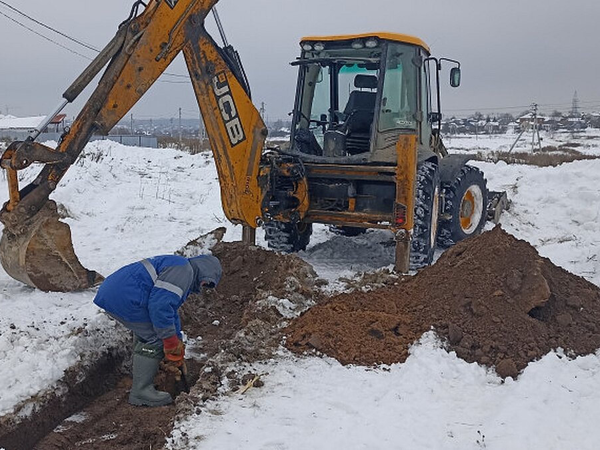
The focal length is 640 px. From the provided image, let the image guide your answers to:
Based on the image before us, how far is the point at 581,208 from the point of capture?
11.7 metres

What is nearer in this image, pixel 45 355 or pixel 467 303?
pixel 45 355

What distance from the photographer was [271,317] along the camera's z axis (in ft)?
19.6

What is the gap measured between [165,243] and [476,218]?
4.74 metres

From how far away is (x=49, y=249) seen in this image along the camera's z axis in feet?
20.5

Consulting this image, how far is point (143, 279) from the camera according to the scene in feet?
15.7

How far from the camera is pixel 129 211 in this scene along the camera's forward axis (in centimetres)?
1102

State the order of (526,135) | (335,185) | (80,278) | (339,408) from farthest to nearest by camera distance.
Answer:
(526,135)
(335,185)
(80,278)
(339,408)

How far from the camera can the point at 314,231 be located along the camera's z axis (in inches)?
420

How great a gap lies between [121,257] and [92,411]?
3.51 meters

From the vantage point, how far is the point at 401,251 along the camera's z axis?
7612 millimetres

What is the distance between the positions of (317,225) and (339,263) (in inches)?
102

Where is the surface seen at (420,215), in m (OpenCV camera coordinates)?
(1.46, -0.11, 7.68)

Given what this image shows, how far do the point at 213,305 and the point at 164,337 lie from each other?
1.97 metres

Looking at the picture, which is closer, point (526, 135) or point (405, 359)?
point (405, 359)

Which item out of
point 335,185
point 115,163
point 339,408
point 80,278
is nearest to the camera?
point 339,408

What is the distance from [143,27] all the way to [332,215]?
10.3 feet

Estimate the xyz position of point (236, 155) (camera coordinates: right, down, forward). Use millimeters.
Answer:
(-716, -782, 7257)

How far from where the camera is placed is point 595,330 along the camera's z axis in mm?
5524

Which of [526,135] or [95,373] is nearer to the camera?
[95,373]

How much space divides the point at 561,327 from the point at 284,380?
2.56 metres

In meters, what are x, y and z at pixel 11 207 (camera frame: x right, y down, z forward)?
(-2.60, -0.16, 5.91)

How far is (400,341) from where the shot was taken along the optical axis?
548cm
